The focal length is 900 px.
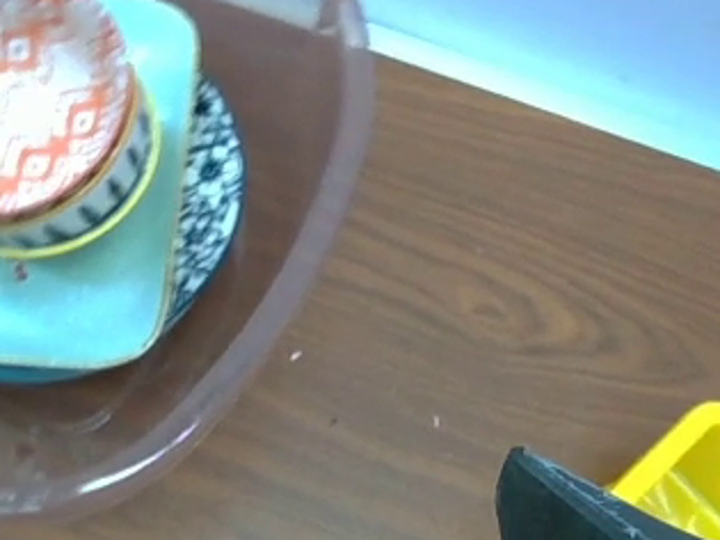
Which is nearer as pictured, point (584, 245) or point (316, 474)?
point (316, 474)

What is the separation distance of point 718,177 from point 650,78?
77 mm

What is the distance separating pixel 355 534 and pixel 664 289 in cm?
24.4

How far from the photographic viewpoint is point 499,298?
1.782ft

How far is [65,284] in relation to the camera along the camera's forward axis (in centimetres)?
43.8

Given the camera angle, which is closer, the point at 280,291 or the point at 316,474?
the point at 280,291

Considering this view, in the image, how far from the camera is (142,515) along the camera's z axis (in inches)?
17.61

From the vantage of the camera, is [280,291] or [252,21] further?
[252,21]

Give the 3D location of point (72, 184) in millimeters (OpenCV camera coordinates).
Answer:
(-121, -36, 370)

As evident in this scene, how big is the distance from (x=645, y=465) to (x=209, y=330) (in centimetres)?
23.6

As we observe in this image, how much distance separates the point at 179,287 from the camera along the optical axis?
44.8cm

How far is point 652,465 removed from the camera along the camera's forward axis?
17.39 inches

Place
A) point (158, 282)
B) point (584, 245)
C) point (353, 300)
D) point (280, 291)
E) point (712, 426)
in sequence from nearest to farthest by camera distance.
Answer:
point (280, 291) < point (158, 282) < point (712, 426) < point (353, 300) < point (584, 245)

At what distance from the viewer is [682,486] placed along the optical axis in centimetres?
49.3

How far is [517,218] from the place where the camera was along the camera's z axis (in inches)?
22.48

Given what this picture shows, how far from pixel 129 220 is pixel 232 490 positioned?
0.150 m

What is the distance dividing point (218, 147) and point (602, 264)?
0.243 m

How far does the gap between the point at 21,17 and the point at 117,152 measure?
89mm

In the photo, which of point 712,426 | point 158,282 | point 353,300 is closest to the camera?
point 158,282

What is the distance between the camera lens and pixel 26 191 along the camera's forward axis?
1.337ft

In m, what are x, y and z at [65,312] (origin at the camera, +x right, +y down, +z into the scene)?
(-0.145, 0.021, 0.431)

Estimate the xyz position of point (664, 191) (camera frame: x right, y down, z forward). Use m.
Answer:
(0.189, -0.048, 0.600)

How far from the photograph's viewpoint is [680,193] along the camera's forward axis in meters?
0.601
